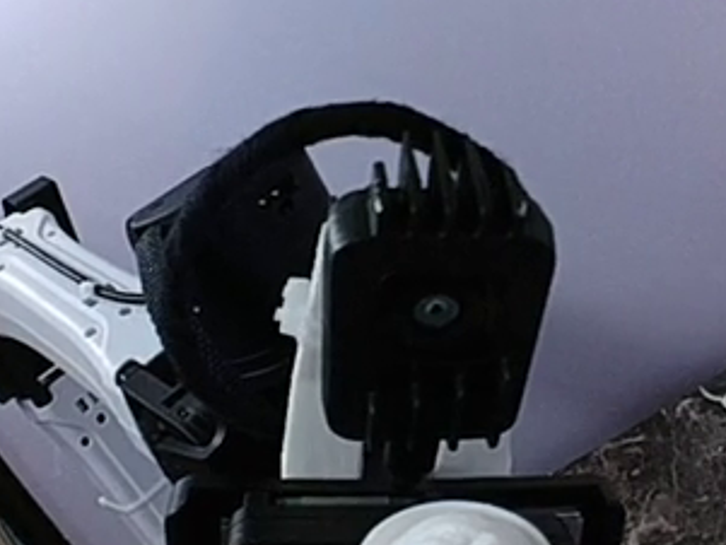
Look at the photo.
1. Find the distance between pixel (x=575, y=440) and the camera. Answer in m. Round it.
Maybe 0.77 meters.
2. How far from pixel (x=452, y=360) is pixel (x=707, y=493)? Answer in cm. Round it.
About 54 centimeters.
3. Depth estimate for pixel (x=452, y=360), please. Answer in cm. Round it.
Pixel (x=452, y=360) sits about 14 centimeters away.
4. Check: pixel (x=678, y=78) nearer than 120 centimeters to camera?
yes
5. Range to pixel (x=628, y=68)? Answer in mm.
The depth is 680 millimeters.
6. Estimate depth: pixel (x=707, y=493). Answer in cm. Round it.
Around 59 centimeters.
